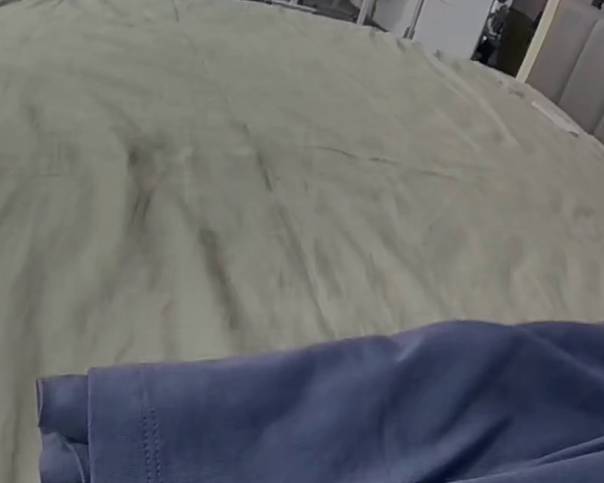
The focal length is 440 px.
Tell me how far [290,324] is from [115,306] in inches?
3.34

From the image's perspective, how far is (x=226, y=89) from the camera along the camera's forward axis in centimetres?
43.1

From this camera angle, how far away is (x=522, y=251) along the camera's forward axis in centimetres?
37.3

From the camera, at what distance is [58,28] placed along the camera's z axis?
0.518 m

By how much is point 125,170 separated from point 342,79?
391 millimetres

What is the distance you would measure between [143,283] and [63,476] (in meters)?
0.104

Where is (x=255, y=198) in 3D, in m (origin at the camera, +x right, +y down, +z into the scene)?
(-0.030, -0.028, 0.288)

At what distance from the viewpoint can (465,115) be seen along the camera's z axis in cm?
65.9

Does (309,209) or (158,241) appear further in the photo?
(309,209)

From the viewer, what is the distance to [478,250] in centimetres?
34.2

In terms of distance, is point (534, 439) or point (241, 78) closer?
point (534, 439)

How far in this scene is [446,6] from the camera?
3.031 metres

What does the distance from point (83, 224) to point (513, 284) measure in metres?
0.305

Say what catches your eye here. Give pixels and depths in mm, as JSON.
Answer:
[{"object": "blue short-sleeved shirt", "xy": [428, 444], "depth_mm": 166}]

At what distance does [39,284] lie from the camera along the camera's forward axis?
0.180 meters

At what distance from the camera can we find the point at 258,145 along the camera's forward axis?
0.347m

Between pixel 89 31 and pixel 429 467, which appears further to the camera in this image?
pixel 89 31

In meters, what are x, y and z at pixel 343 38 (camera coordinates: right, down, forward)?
(0.102, -0.404, 0.839)
